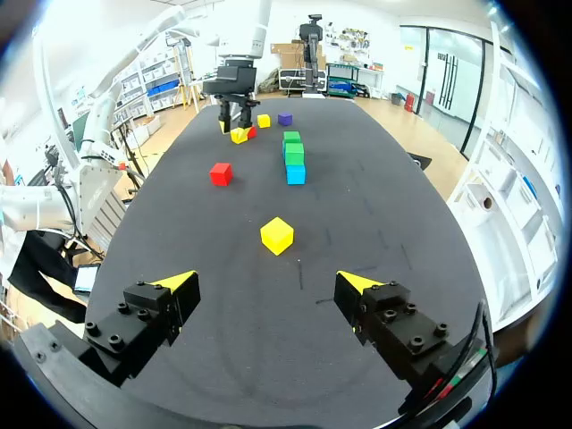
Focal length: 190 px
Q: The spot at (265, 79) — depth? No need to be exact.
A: 336 cm
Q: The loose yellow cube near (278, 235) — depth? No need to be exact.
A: 22 cm
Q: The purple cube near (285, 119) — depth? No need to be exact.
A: 50 cm
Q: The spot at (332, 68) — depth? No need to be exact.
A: 305 cm
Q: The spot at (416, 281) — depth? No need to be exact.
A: 19 cm
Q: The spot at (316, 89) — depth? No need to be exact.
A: 224 cm
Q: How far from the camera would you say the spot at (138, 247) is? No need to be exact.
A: 25 cm
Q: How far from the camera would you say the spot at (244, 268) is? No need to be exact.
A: 23 cm
